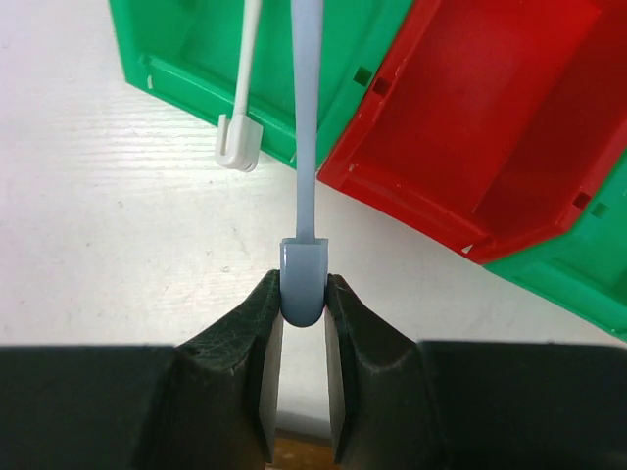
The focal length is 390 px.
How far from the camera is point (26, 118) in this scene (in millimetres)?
246

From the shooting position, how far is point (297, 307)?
4.87 inches

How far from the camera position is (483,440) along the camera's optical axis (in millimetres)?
30

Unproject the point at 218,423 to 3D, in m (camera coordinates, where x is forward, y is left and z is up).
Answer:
(0.056, 0.013, -0.028)

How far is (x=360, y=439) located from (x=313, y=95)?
9.9cm

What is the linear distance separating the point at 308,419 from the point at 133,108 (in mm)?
261

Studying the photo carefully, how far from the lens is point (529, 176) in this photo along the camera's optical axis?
0.723 ft

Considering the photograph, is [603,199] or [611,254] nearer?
[603,199]

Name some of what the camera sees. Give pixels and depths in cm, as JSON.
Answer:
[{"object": "pale toothbrush", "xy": [307, 147], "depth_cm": 12.8}, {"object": "green bin", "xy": [196, 49], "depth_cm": 22.6}]

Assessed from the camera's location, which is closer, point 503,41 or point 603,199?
point 603,199

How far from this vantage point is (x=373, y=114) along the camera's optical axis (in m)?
0.17

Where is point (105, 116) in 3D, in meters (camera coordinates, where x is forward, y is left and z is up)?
(0.246, 0.133, 0.076)

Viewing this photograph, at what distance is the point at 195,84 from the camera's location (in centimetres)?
20.0

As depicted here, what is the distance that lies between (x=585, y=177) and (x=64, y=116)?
0.30 metres

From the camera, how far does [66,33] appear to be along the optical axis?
234 millimetres

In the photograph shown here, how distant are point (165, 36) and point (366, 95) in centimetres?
11.8

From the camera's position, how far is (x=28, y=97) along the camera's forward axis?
9.56 inches

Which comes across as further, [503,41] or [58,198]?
[58,198]
